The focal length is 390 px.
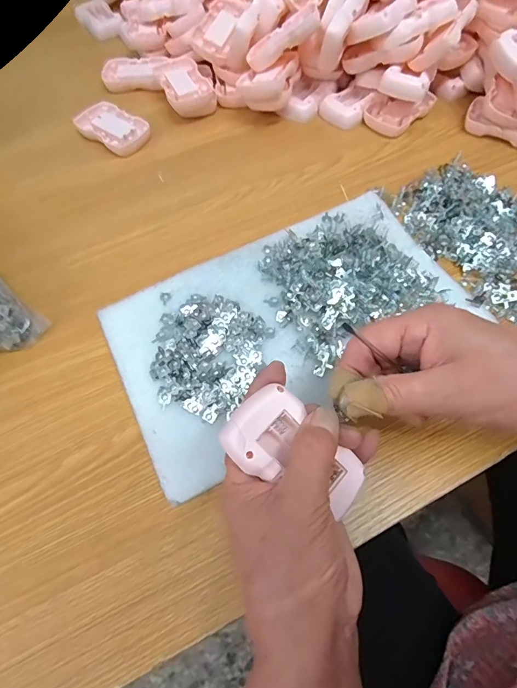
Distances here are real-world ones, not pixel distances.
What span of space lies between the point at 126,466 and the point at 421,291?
292 millimetres

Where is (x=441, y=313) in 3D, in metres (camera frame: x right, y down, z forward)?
(0.105, -0.017, 0.224)

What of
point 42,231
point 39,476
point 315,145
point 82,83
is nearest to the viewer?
point 39,476

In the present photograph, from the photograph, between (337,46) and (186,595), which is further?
(337,46)

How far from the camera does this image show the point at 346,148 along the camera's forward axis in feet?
1.555

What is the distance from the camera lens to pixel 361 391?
0.728 feet

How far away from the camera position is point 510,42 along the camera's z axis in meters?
0.420

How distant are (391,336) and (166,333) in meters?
0.194

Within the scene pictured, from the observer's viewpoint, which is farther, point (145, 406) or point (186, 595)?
point (145, 406)

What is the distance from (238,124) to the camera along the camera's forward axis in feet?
1.616

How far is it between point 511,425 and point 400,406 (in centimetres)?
5.6

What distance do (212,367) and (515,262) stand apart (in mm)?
309

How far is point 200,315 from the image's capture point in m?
0.344

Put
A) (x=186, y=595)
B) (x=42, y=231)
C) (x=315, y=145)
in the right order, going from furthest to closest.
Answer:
(x=315, y=145) > (x=42, y=231) > (x=186, y=595)

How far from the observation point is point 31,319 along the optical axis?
0.342 meters

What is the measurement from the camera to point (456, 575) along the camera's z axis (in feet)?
1.925

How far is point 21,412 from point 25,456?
0.039 m

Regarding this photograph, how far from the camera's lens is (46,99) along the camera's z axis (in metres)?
0.549

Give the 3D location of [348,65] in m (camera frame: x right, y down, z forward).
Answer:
(0.109, -0.338, 0.471)

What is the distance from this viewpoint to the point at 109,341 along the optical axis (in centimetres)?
33.9

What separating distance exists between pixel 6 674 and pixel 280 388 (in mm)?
251

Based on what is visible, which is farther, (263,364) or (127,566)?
(263,364)

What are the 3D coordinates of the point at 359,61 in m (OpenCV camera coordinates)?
(0.120, -0.336, 0.462)
